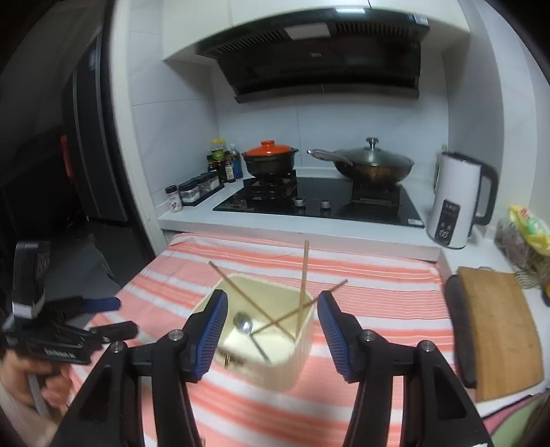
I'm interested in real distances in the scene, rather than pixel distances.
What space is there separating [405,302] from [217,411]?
1.401 ft

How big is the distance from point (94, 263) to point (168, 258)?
8.082 feet

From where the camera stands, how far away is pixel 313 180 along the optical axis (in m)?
0.969

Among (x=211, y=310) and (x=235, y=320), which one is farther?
(x=235, y=320)

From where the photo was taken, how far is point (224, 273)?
21.65 inches

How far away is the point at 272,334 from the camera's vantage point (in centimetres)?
37.5

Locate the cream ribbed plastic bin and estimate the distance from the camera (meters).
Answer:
[295,360], 0.248 meters

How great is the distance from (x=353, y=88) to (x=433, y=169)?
1.808ft

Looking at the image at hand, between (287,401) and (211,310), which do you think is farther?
(287,401)

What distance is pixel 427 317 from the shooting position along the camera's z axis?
0.327 metres

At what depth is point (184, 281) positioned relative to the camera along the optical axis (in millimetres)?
534

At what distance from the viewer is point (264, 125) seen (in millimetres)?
1022

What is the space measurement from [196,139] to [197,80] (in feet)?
1.160

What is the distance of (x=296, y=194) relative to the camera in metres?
0.830

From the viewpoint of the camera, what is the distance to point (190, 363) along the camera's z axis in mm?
70

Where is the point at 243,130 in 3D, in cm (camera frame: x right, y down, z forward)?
(-15.6, -60.5, 107.4)

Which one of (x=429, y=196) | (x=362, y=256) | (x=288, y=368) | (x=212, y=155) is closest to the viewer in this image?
(x=288, y=368)

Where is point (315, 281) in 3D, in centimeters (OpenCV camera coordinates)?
(10.4, 10.3, 48.8)
